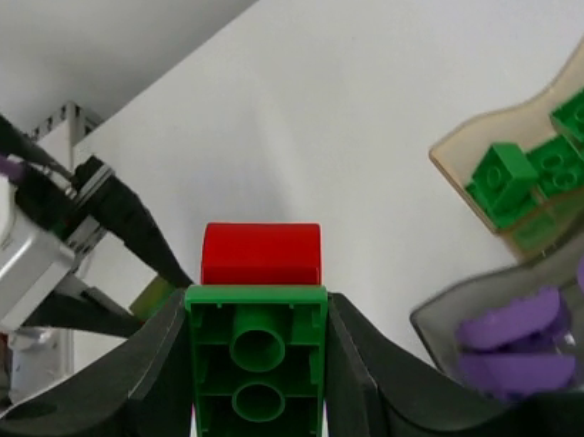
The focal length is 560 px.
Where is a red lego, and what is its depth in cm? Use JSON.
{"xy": [241, 252], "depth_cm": 14.8}
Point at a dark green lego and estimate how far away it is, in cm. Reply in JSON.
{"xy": [257, 336], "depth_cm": 13.7}
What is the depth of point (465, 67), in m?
0.457
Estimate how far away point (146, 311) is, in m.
0.344
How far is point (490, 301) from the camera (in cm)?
33.0
